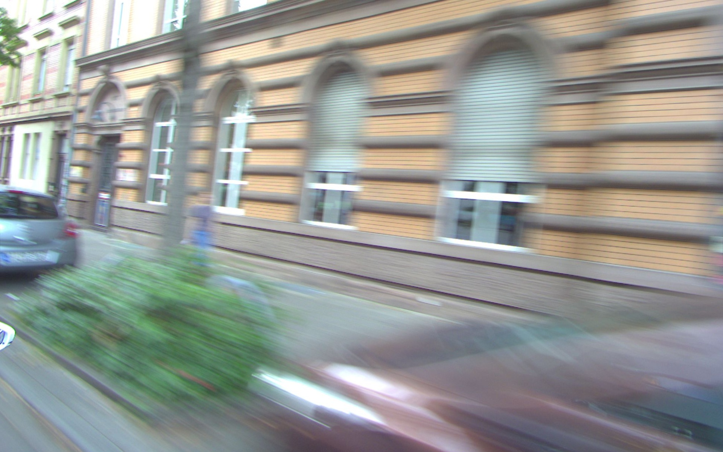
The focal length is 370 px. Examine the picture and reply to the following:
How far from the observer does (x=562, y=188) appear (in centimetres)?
530

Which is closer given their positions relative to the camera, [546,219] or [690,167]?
[690,167]

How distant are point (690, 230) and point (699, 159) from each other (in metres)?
0.82

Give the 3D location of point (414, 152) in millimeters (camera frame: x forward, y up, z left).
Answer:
(6541, 1411, -904)

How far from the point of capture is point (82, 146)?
13221 mm

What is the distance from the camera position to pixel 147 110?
37.1 feet

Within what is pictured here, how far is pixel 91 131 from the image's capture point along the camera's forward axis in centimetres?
1330

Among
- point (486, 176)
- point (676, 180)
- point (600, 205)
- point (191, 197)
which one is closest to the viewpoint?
point (191, 197)

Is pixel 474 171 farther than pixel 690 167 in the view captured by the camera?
Yes

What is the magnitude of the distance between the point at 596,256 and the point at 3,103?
25097 mm

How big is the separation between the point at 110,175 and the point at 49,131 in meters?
4.46

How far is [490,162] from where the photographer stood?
620 cm

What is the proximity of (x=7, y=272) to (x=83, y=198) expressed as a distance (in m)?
9.50

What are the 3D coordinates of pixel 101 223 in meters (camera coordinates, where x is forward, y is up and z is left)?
(13.29, 0.43, 9.36)

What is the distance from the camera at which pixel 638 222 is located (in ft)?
15.2

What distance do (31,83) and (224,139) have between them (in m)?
13.2

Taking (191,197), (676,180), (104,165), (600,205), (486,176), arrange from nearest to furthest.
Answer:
(191,197)
(676,180)
(600,205)
(486,176)
(104,165)

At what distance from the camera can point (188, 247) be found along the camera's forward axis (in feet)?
13.7

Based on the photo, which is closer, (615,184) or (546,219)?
(615,184)

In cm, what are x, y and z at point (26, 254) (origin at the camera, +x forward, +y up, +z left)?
(548, -26, 496)

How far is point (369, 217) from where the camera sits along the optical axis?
22.8 ft

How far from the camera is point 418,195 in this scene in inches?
252

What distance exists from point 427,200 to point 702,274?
12.0 ft
